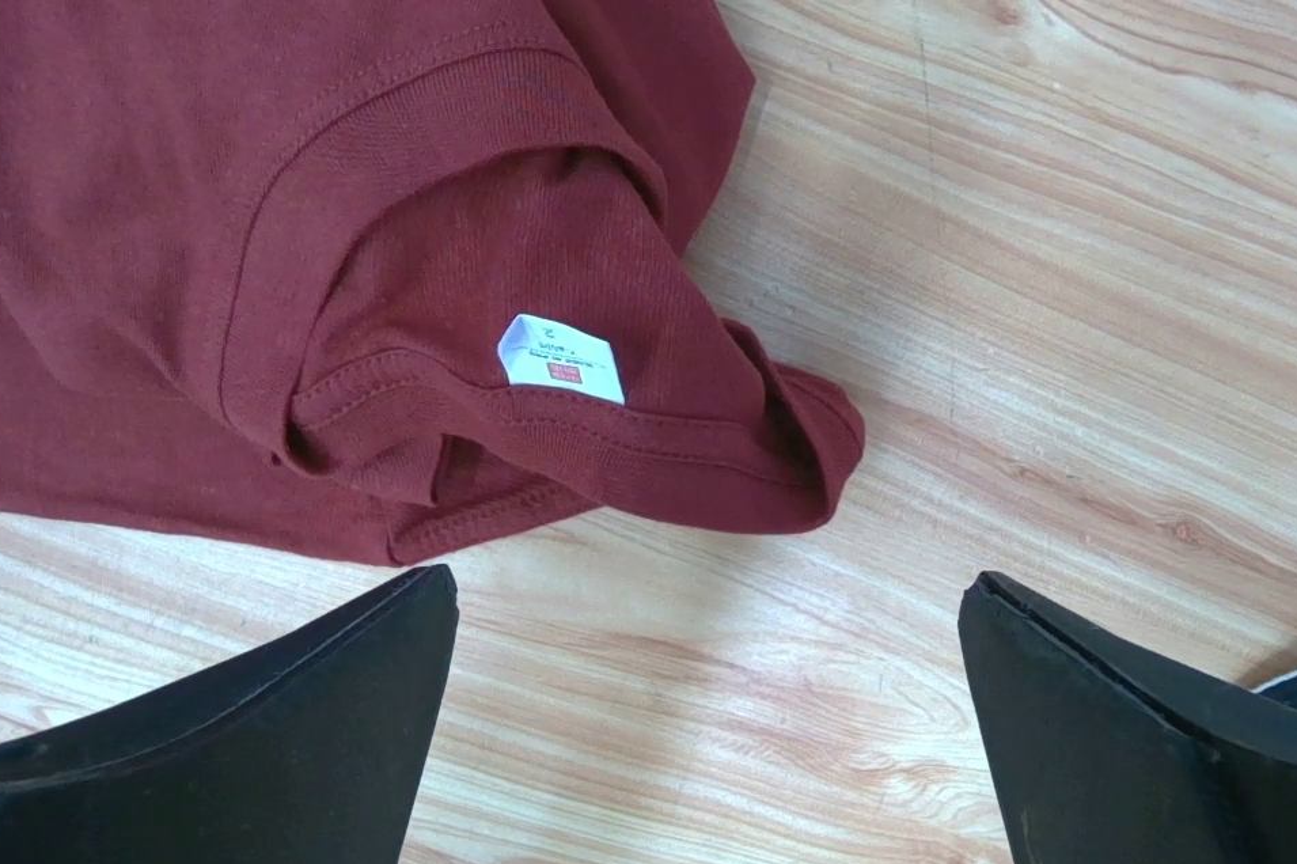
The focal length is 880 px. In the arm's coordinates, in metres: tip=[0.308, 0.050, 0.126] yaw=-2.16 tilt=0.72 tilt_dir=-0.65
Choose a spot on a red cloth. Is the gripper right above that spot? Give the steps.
Red cloth: pixel (220, 212)
Spot straight below the gripper: (694, 516)
Gap right in the picture ≈ -0.108 m
Gap up in the picture ≈ 0.071 m
Picture right, in the arm's axes = (cos(yaw), sin(yaw)) = (cos(-2.16), sin(-2.16)) = (-0.556, -0.831)
Picture up, in the arm's axes = (-sin(yaw), cos(yaw)) = (0.831, -0.556)
Move = gap right × picture right + gap up × picture up = -0.108 × (-0.556, -0.831) + 0.071 × (0.831, -0.556) = (0.119, 0.050) m
Target = tip + move = (0.308, 0.050) + (0.119, 0.050) = (0.427, 0.100) m
Distance to move = √(0.119² + 0.050²) = 0.129 m
Lined up (within 0.02 m)? 0.129 ≥ 0.02, so no
